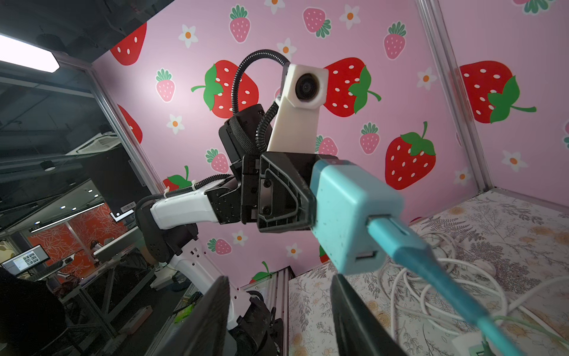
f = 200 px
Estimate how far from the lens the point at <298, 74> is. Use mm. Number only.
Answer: 159
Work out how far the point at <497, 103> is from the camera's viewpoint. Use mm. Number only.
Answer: 536
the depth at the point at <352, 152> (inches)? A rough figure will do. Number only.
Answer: 27
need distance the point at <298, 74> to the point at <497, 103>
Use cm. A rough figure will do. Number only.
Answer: 69
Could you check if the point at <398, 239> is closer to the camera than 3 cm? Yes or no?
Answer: no
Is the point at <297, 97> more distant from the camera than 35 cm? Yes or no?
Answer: no
